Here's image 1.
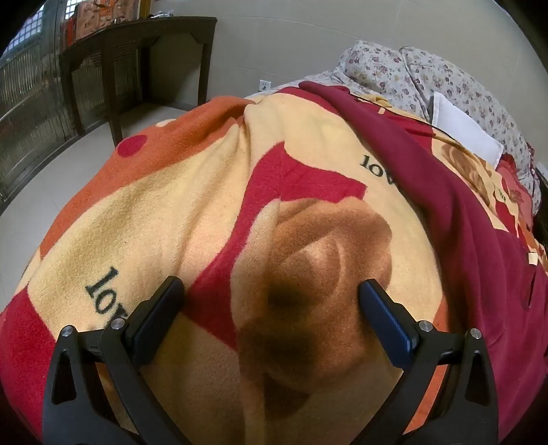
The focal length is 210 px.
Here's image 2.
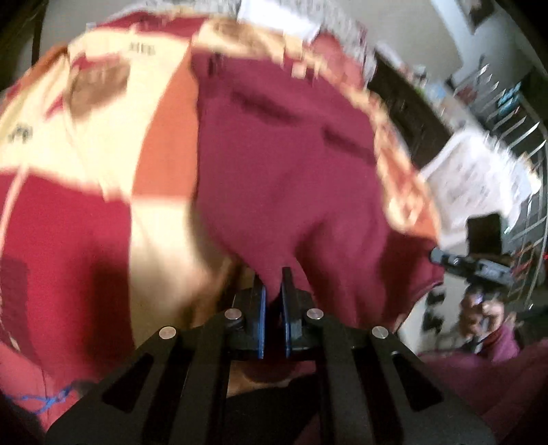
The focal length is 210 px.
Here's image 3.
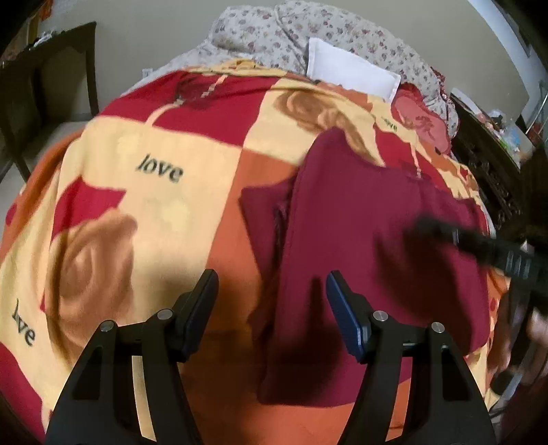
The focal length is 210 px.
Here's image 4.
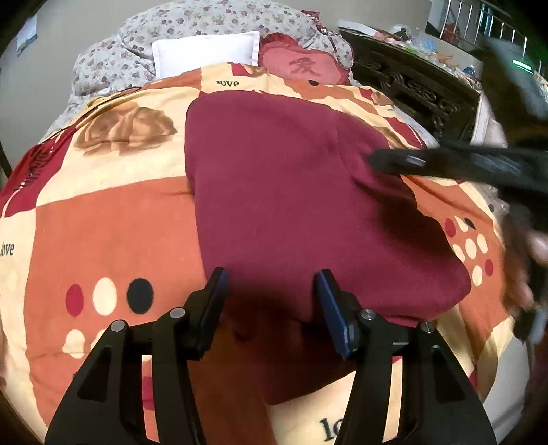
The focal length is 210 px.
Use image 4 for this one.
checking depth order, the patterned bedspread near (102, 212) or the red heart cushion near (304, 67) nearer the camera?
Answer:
the patterned bedspread
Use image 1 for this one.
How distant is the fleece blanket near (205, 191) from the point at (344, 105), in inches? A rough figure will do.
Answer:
8in
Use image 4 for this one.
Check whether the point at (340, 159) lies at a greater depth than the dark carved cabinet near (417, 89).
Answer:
no
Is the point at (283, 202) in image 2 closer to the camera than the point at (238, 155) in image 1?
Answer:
no
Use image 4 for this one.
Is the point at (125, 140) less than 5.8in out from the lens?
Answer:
no
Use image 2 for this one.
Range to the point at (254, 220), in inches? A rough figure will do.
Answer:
7in
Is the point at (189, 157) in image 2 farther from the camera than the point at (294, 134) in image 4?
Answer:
yes
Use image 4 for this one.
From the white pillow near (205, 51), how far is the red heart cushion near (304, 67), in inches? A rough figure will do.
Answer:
15in
